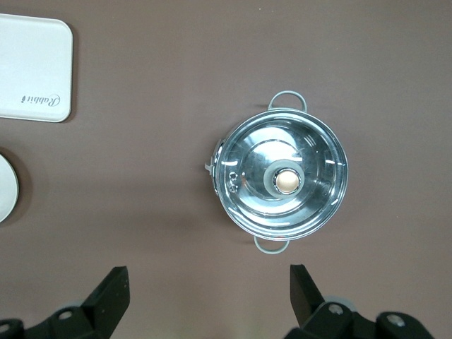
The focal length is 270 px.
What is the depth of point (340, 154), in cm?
49.8
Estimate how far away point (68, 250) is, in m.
0.654
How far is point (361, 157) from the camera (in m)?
0.623
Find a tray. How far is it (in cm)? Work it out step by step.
Location: (32, 42)
Edges: (36, 18), (36, 120)
Size in pixels = 120 − 18 = 102 px
True size ≈ 22.1 cm
Distance from the camera = focal length × true size / size in pixels = 270 × 22.1 / 102 = 58.5 cm
